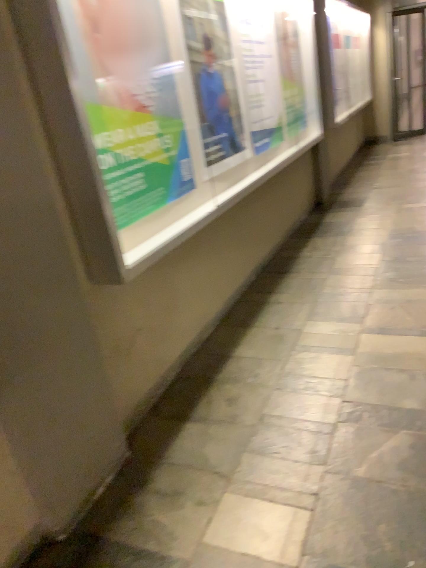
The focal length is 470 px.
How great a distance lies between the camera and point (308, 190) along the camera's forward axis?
4.98m

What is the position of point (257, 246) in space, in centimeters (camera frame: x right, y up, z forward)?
(36, 25, 371)

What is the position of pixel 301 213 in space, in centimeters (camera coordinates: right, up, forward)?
(92, 66, 482)

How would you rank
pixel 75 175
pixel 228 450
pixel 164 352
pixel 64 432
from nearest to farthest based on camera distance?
pixel 64 432 < pixel 75 175 < pixel 228 450 < pixel 164 352

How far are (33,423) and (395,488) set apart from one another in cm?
126

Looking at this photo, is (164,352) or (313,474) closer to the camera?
(313,474)

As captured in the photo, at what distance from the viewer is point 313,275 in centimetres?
353

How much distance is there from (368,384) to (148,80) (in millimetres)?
1765

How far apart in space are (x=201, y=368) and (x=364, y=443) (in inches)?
38.6

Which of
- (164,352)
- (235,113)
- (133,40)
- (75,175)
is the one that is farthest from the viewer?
(235,113)

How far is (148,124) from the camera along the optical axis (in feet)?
7.29

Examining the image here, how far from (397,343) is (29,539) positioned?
190cm

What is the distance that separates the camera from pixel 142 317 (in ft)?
7.36

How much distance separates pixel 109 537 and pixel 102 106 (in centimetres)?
163

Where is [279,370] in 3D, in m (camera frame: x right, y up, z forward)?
(0.35, -0.48, 2.45)

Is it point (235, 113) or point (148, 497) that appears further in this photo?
point (235, 113)

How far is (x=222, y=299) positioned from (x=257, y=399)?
967mm

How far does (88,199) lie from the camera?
1.79 metres

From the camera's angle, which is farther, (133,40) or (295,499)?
(133,40)

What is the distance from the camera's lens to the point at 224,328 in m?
2.95

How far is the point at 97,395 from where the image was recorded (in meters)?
1.84

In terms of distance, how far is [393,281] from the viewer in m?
3.18

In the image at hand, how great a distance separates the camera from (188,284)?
8.80 feet
